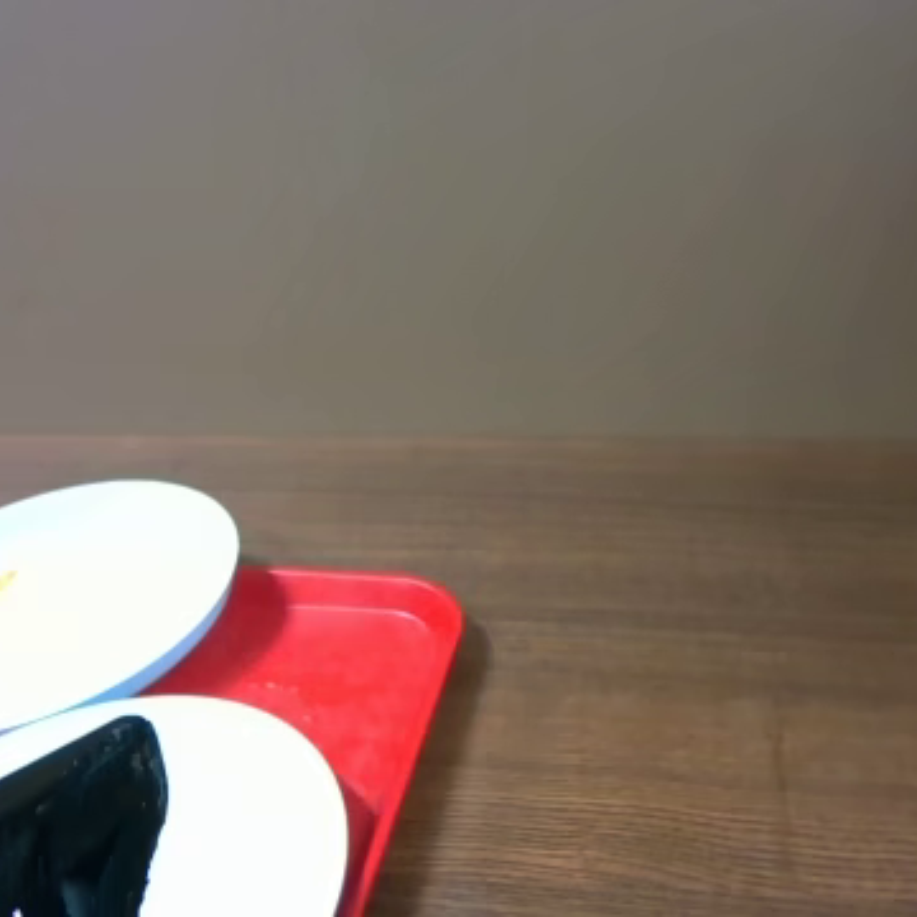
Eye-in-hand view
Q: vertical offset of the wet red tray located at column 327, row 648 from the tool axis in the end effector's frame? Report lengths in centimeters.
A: down by 18.1
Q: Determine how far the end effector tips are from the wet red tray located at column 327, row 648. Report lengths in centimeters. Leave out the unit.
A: 33.2
